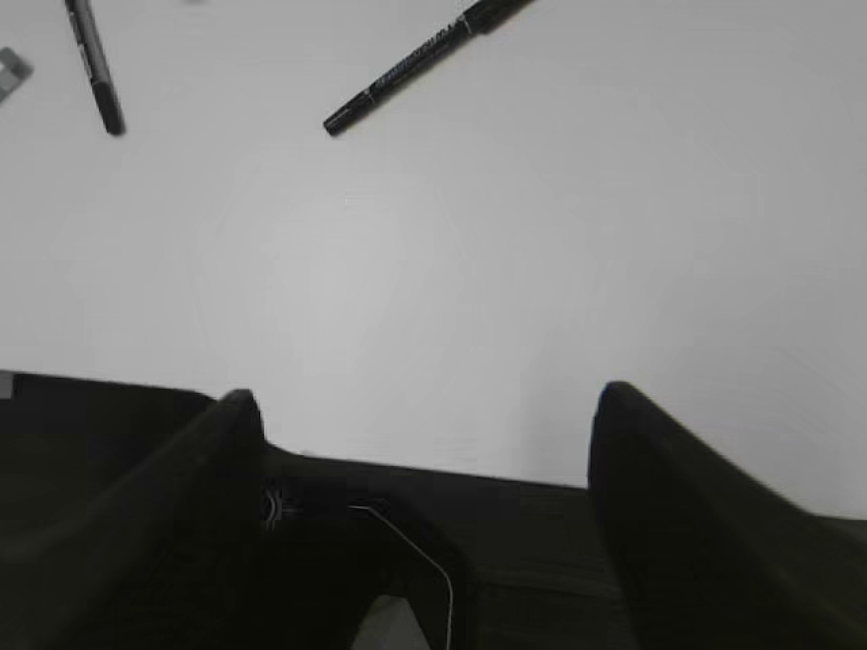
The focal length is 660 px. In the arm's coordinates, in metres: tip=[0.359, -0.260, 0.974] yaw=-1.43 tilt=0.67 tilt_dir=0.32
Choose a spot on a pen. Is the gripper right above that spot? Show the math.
Pen: pixel (427, 61)
Going straight down, the gripper lands at: (477, 450)
Offset right in the image ≈ -0.021 m
Offset up in the image ≈ 0.196 m
Image right, in the arm's axes = (cos(yaw), sin(yaw)) = (cos(-1.43), sin(-1.43)) = (0.140, -0.990)
Image up, in the arm's axes = (-sin(yaw), cos(yaw)) = (0.990, 0.140)
Move = offset right × image right + offset up × image up = -0.021 × (0.140, -0.990) + 0.196 × (0.990, 0.140) = (0.191, 0.048) m
New position = tip + move = (0.359, -0.260) + (0.191, 0.048) = (0.550, -0.212) m
Distance to move = √(0.191² + 0.048²) = 0.197 m
Lined up (within 0.02 m)? 0.197 ≥ 0.02, so no
